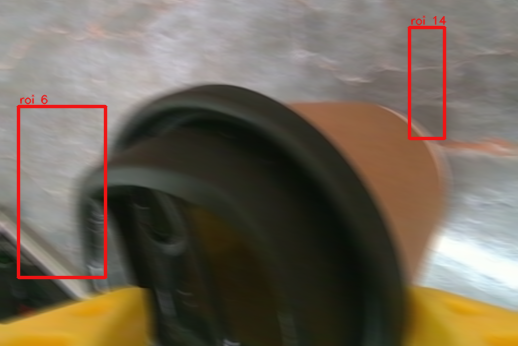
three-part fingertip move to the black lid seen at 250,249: 5 mm left, 22 mm up and 8 mm back
